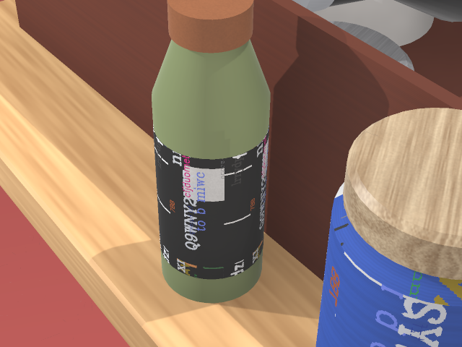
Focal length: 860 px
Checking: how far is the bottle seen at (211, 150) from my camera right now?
31.3 cm
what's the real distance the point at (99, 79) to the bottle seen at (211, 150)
18.0 cm
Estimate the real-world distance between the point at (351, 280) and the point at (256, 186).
11.1 cm
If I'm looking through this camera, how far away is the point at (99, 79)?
47.4 cm
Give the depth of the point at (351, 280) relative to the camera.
23.0 cm
